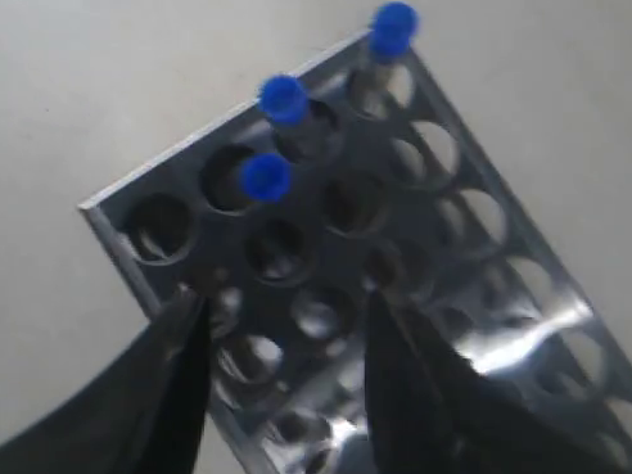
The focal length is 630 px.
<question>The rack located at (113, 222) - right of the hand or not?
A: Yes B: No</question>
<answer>B</answer>
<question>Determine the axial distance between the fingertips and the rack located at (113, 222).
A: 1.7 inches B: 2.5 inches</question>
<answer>B</answer>
